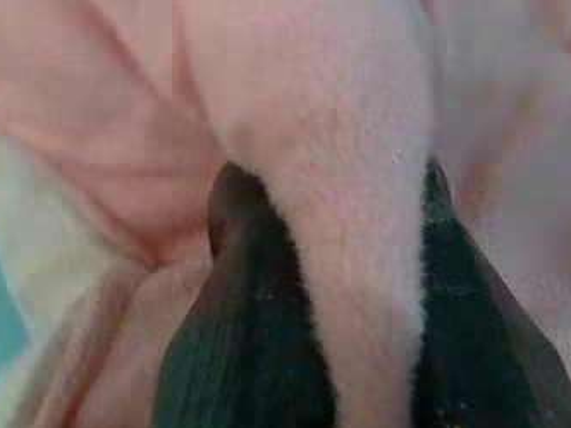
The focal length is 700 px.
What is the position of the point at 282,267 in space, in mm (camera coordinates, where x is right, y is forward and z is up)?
(0, 63, -5)

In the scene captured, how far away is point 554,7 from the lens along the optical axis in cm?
13.9

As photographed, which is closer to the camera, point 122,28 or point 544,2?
point 122,28

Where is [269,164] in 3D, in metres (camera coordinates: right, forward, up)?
(-0.002, 0.068, 0.005)

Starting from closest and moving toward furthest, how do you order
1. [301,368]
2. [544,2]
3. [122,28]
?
[301,368], [122,28], [544,2]

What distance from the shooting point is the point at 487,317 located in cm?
6.1

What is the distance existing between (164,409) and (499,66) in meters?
0.09

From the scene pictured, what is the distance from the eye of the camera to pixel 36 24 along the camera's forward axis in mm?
107

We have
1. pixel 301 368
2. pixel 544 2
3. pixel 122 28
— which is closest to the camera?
pixel 301 368

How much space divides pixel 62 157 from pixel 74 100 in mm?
11

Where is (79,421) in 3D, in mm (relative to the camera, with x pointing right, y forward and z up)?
(-28, 98, -28)

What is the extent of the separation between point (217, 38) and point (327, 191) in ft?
0.08

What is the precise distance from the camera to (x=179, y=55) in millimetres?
85

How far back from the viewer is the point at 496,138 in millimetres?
118

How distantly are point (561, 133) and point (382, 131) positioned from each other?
0.07 m

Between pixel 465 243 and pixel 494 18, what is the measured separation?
0.08 metres

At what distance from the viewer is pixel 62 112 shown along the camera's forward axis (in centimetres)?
11.2

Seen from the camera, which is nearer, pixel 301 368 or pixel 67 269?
pixel 301 368

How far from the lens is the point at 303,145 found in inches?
2.57

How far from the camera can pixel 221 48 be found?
0.07m

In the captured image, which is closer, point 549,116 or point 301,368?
point 301,368

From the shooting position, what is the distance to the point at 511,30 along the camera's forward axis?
130 mm

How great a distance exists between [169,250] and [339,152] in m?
0.06
